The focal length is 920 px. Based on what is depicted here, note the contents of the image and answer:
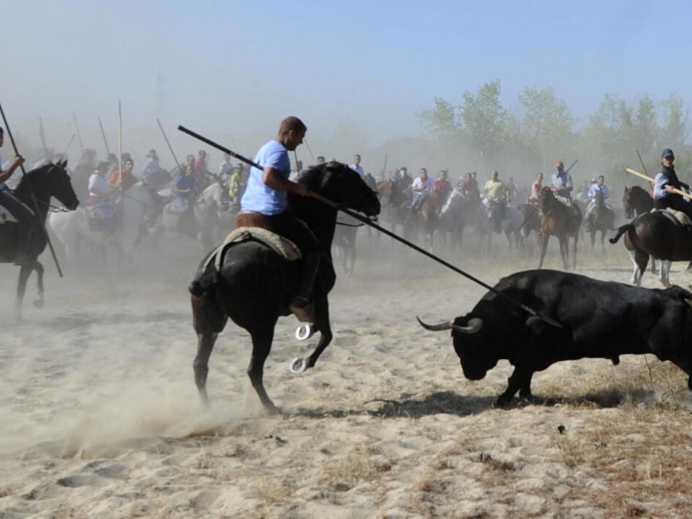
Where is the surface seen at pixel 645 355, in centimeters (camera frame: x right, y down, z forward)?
(309, 99, 949)

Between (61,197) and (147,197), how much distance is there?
9877 mm

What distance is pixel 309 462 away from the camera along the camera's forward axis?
586 cm

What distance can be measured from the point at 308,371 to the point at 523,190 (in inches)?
1250

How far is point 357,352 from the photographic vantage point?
407 inches

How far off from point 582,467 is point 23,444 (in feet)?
12.5

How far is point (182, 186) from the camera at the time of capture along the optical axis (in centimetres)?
2371

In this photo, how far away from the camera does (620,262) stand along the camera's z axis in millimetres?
22034

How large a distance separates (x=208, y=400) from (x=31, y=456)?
169cm

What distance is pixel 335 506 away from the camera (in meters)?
4.93

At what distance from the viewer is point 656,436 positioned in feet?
19.8

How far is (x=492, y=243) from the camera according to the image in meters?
31.3

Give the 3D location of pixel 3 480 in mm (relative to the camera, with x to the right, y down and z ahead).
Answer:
(-2076, 1337, 5572)

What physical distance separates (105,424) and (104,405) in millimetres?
810

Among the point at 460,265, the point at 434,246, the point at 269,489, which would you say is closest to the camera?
the point at 269,489

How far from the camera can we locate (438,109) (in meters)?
79.6

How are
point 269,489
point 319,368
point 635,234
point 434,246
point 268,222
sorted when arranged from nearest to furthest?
point 269,489, point 268,222, point 319,368, point 635,234, point 434,246

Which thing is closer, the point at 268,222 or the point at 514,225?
the point at 268,222

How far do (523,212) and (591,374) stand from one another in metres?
20.9

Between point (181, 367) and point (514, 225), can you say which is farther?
point (514, 225)

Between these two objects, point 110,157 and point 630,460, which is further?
point 110,157

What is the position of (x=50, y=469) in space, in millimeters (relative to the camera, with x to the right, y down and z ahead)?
(-1871, 1332, 5823)

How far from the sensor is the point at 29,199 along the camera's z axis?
13.1 metres
